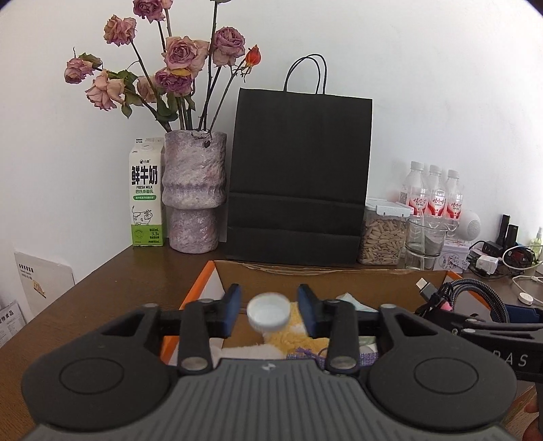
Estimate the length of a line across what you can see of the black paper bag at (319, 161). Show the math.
Real size ≈ 25.2 cm
Edge pixels: (232, 154), (368, 165)
Size in pixels = √((368 − 232)² + (165 − 154)²) = 136 px
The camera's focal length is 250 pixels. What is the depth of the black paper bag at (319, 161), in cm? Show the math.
Depth = focal length × real size ÷ size in pixels = 250 × 25.2 ÷ 136 = 46.3 cm
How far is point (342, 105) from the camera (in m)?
0.418
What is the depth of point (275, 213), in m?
0.470
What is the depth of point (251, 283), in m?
0.303
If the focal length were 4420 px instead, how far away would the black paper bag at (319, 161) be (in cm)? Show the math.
Depth = focal length × real size ÷ size in pixels = 4420 × 25.2 ÷ 136 = 819.0 cm
